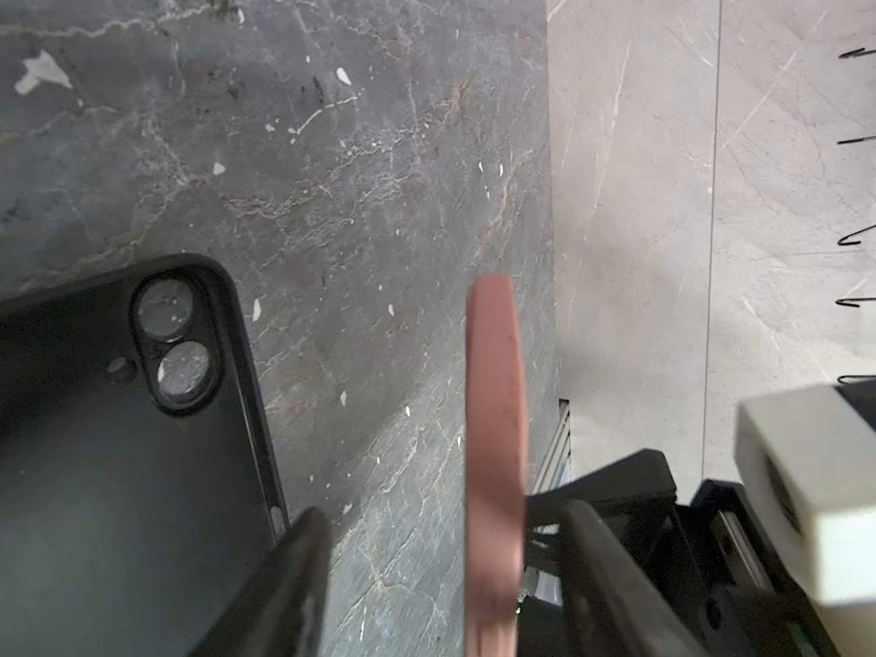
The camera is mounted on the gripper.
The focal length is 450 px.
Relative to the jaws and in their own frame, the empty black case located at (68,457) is nine centimetres left, one centimetre up and one centimetre forward.
